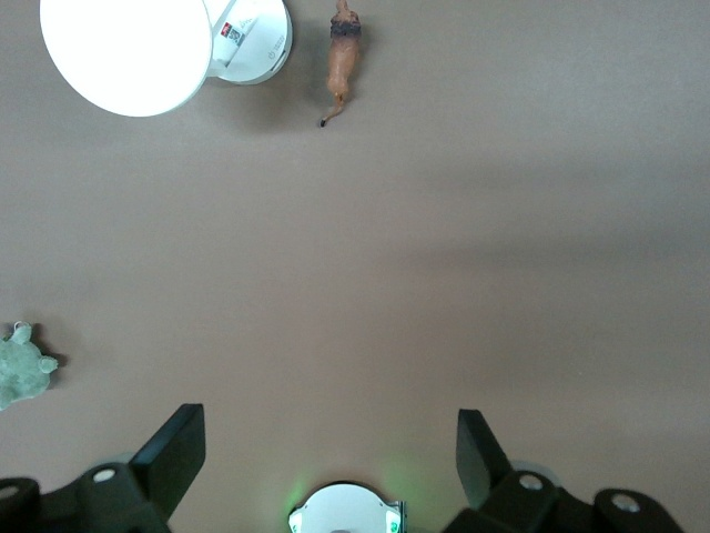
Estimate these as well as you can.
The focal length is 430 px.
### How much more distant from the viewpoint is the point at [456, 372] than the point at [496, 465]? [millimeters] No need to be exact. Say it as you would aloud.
Five hundred thirty-three millimetres

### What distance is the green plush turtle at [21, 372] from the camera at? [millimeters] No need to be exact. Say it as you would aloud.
Six hundred four millimetres

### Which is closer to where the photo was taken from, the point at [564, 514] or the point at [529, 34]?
The point at [564, 514]

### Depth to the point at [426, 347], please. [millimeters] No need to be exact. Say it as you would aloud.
Six hundred thirty-five millimetres

